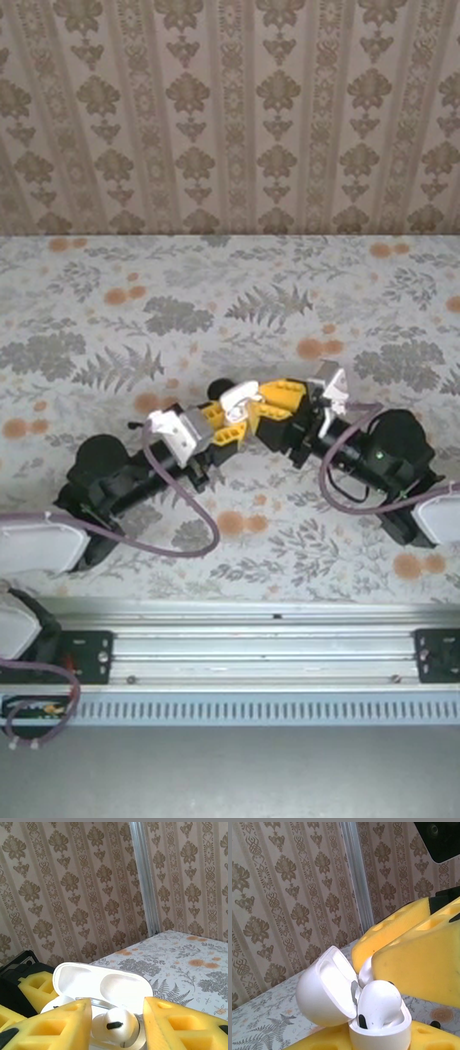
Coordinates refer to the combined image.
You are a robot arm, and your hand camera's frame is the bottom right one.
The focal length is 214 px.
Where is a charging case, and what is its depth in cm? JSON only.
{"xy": [380, 1048], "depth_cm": 6.3}
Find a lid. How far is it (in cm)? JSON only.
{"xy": [324, 994], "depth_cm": 6.1}
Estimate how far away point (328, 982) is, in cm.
7.0
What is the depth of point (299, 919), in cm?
65.3
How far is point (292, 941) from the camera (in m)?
0.64
